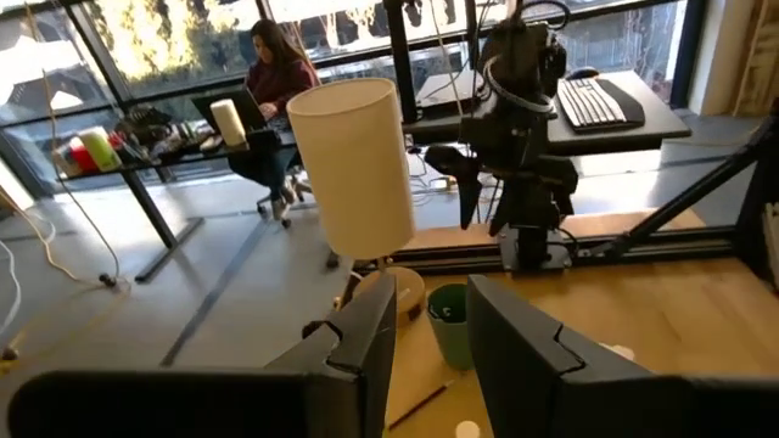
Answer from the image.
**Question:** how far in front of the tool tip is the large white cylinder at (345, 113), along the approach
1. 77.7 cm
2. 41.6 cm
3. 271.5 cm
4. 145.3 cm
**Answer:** 2. 41.6 cm

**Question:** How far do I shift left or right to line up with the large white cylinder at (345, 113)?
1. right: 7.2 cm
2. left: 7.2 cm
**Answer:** 2. left: 7.2 cm

